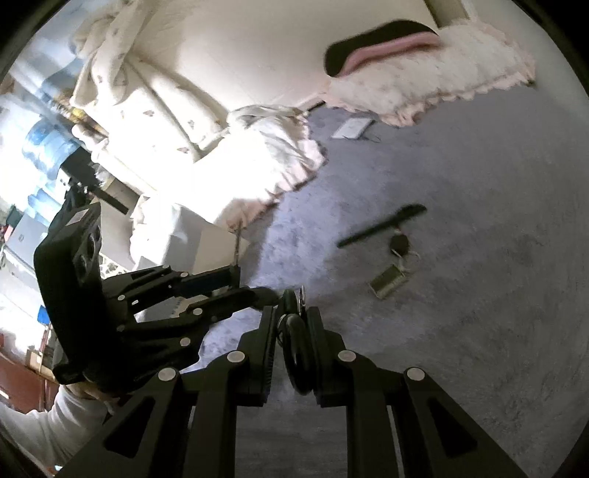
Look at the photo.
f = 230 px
(1) Camera distance of the point at (134, 154)? Tell me briefly.
Solution: That's 699 mm.
(2) Along the viewing direction, how far away is the point at (109, 188)? Tell me briefly.
Solution: Close to 761 mm.
(3) Could you tell me how far apart the point at (380, 375) and the point at (275, 217) really are? Tell me briefly.
Solution: Roughly 419 mm.
(4) What's the depth of the point at (268, 285) in this frame? Tell me briefly.
Solution: Its depth is about 383 mm.
